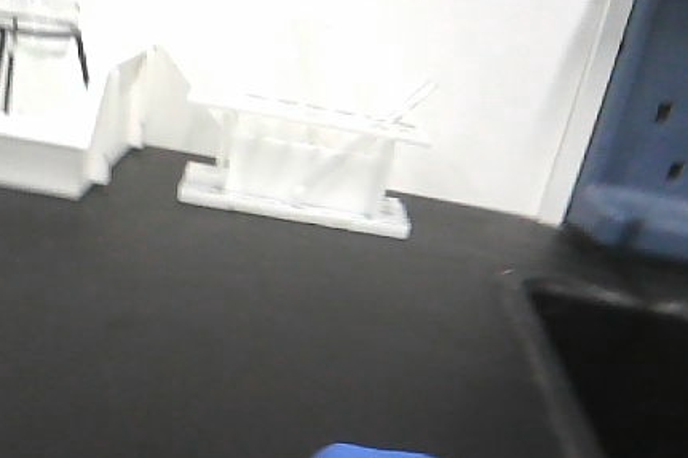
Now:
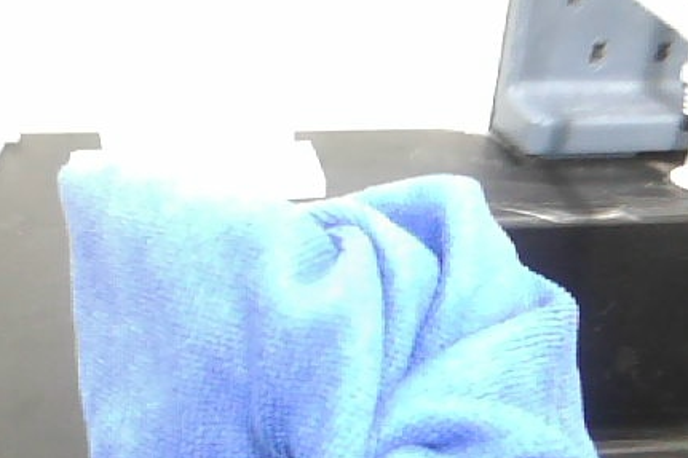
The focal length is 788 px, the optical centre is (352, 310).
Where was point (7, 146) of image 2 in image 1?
[131, 149]
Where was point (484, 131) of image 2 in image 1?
[557, 224]
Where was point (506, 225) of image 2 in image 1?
[565, 297]
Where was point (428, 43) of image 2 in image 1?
[520, 136]
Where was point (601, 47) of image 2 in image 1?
[678, 167]
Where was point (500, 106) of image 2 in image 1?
[577, 201]
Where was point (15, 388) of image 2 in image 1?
[112, 311]
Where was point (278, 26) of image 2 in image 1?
[391, 95]
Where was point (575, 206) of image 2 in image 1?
[634, 296]
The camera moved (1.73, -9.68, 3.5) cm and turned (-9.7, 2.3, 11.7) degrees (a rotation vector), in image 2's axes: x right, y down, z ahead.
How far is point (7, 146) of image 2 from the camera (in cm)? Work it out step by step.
Match in image 1: (131, 149)
Lens distortion: small
With the camera's turn undone = (131, 149) rotated by (9.7, -2.3, -11.7) degrees = (42, 57)
Shift in y = 57 − 146 = -89 px
Pixels from centre = 57 − 310 = -253 px
Depth = (focal length × move down − pixels from centre × move ahead) / shift = (788 × (-9.68) − (-253) × 3.5) / (-89) = (-7627.84 − (-885.5)) / (-89) = -6742.34 / (-89) = 75.8 cm
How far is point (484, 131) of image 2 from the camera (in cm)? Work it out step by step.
Match in image 1: (557, 224)
Lens distortion: small
With the camera's turn undone = (557, 224) rotated by (9.7, -2.3, -11.7) degrees = (495, 49)
Shift in y = 49 − 131 = -82 px
Pixels from centre = 49 − 310 = -261 px
Depth = (focal length × move down − pixels from centre × move ahead) / shift = (788 × (-9.68) − (-261) × 3.5) / (-82) = (-7627.84 − (-913.5)) / (-82) = -6714.34 / (-82) = 81.9 cm
